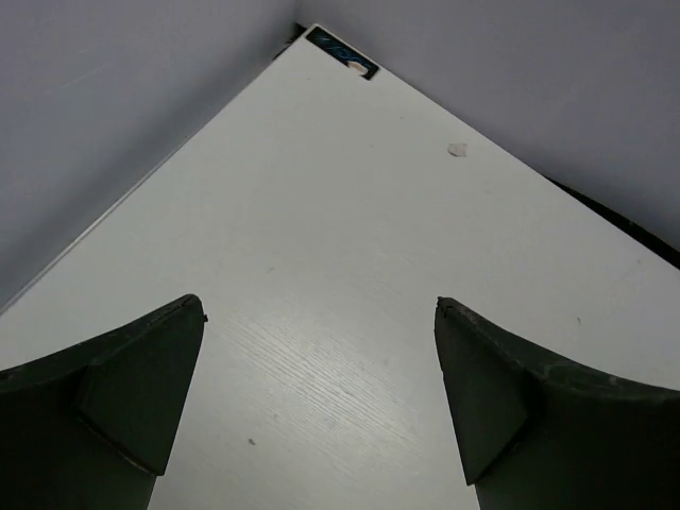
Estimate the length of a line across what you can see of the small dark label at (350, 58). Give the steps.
True span ≈ 10.7 cm
Edge pixels: (311, 32), (374, 74)
Span in the image = √((374 - 311)² + (74 - 32)²) = 76 px
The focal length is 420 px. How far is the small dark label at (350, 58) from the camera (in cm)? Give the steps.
Distance from the camera = focal length × true span / span in the image = 420 × 10.7 / 76 = 59.1 cm
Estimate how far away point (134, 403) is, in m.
0.100
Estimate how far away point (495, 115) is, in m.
0.574
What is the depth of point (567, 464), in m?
0.065
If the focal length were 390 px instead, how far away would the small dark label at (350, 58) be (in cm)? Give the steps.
Distance from the camera = focal length × true span / span in the image = 390 × 10.7 / 76 = 54.9 cm
